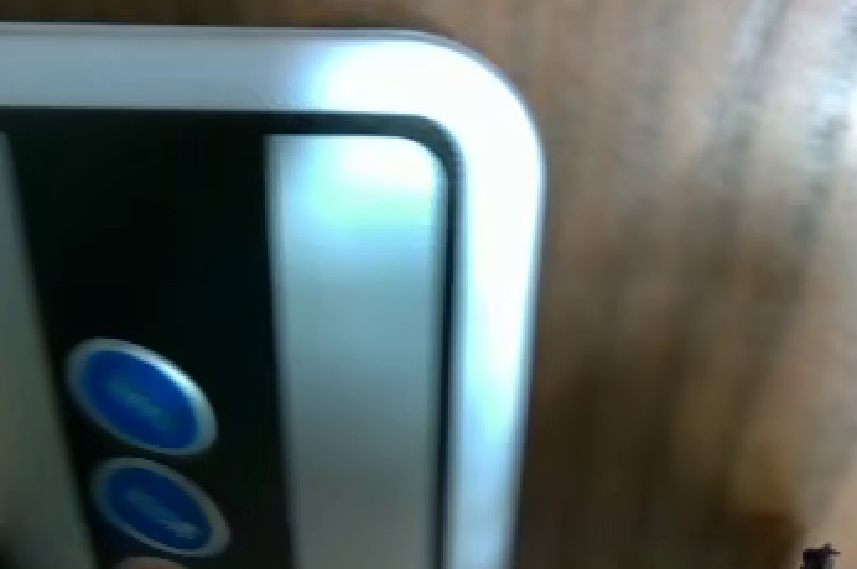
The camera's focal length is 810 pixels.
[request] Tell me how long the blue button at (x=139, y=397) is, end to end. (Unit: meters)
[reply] 0.016 m
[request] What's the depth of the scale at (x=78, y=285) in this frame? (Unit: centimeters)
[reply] 7.6 cm
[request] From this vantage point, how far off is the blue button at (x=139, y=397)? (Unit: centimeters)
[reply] 8.1 cm
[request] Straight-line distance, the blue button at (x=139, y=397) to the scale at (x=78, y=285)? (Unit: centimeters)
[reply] 1.3 cm
